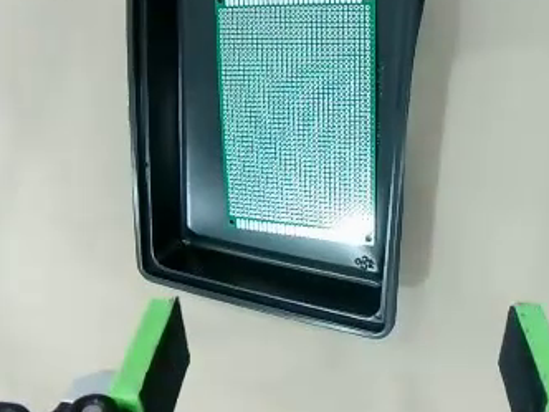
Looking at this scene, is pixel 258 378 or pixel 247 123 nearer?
pixel 247 123

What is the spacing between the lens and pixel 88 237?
1.192 ft

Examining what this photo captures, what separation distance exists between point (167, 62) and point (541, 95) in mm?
178

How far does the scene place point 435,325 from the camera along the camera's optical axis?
0.938 feet

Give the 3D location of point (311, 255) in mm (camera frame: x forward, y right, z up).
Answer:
(300, 19, -25)

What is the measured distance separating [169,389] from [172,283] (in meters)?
0.181

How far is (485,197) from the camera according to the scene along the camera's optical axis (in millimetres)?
255

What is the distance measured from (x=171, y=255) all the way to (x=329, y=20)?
5.87 inches

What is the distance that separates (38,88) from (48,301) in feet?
0.501

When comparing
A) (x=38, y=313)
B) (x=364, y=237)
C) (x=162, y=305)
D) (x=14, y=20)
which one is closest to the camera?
(x=162, y=305)

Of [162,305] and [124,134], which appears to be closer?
[162,305]

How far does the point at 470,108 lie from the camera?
0.805 ft

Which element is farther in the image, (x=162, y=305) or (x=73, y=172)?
(x=73, y=172)

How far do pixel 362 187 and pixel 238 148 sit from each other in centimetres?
6.6

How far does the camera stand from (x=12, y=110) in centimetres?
35.9

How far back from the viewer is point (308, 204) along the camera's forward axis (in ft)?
0.956

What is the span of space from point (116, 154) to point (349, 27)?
0.156 meters

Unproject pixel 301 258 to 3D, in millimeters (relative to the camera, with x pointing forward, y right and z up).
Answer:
(303, 14, -27)

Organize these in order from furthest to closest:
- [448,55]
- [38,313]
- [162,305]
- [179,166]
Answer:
[38,313] → [179,166] → [448,55] → [162,305]

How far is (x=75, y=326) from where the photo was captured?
0.398 metres

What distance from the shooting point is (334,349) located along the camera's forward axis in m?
0.315

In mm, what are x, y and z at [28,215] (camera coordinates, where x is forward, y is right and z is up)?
(382, -168, -9)

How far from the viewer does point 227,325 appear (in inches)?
13.34
